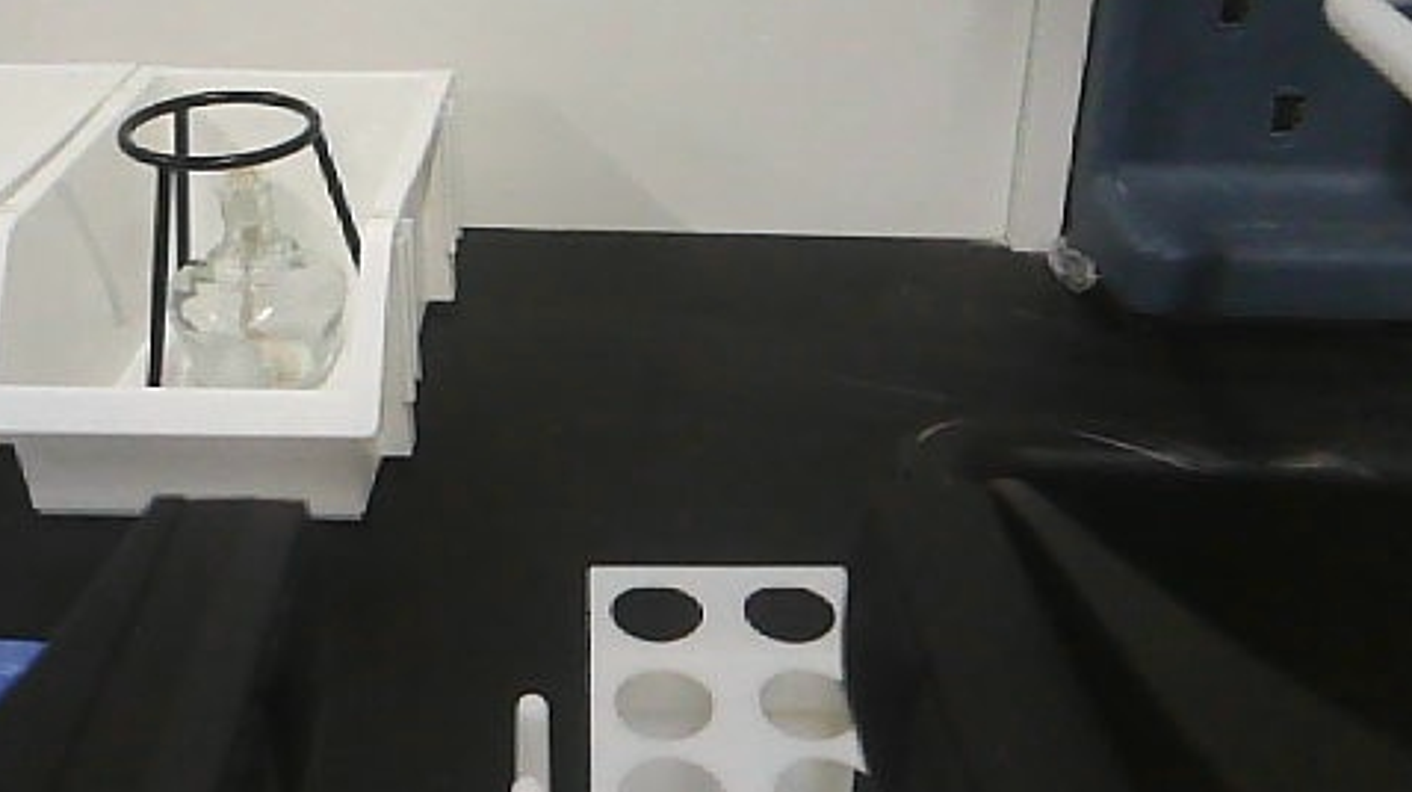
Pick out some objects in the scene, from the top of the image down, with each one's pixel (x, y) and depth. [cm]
1. black ring stand: [172, 169]; 57.0 cm
2. glass flask: [261, 308]; 61.9 cm

